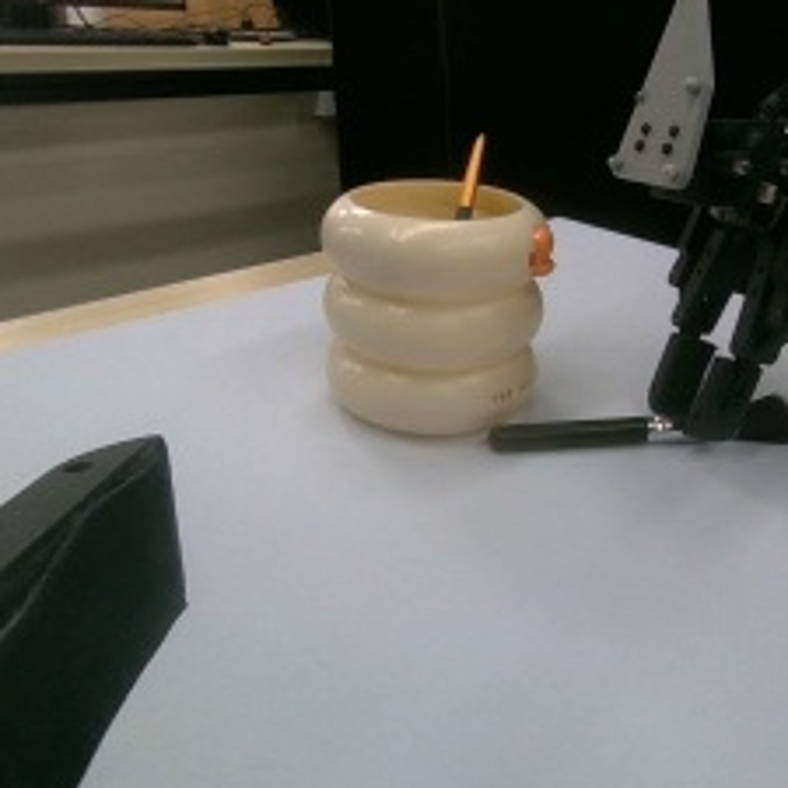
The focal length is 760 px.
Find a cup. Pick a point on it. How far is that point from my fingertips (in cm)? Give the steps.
Where the fingertips would meet: at (523, 464), depth: about 11.4 cm
Cup: at (429, 285), depth: about 31.2 cm
Forward = object depth - fingertip depth = 31.2 - 11.4 = 19.8 cm
Right of the fingertips: about -2.2 cm
Down from the fingertips: about -6.0 cm
Straight-line distance = sqrt(forward^2 + right^2 + down^2) = sqrt(19.8^2 + (-2.2)^2 + (-6.0)^2) = 20.8 cm
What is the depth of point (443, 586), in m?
0.262
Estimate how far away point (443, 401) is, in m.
0.336
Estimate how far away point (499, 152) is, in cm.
140.0
